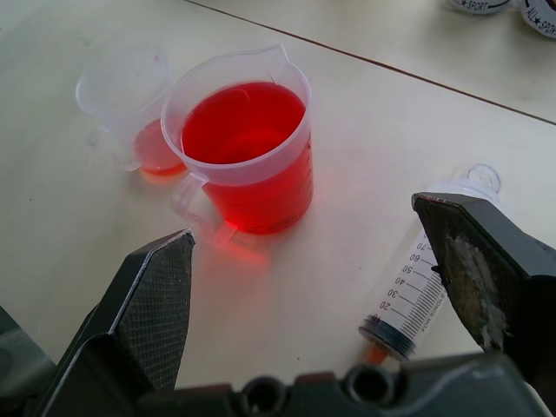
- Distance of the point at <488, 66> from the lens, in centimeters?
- 31.1 cm
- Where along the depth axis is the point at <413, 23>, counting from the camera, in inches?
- 13.7 in
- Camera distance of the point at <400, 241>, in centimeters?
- 24.4 cm
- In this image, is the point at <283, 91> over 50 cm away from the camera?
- no
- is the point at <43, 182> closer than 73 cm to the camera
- yes
